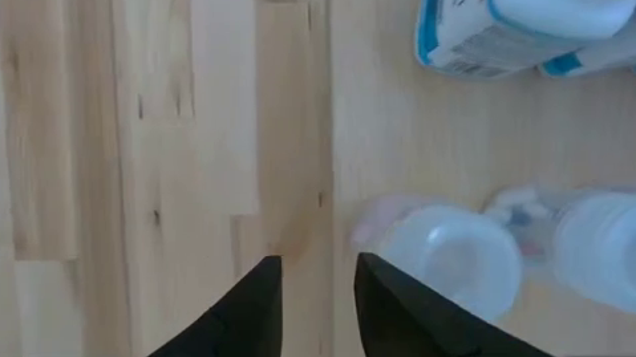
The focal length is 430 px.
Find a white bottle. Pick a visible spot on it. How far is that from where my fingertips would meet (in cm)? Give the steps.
Where the fingertips would meet: pixel (317, 273), depth ≈ 10.9 cm
White bottle: pixel (612, 238), depth ≈ 11.4 cm
Forward = object depth - fingertip depth = 11.4 - 10.9 = 0.5 cm
Right of the fingertips ≈ 7.9 cm
Down from the fingertips ≈ -0.8 cm
Distance = √(forward² + right² + down²) = √(0.5² + 7.9² + (-0.8)²) = 8.0 cm
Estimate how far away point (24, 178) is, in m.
0.30
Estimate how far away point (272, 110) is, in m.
0.31
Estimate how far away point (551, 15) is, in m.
0.11
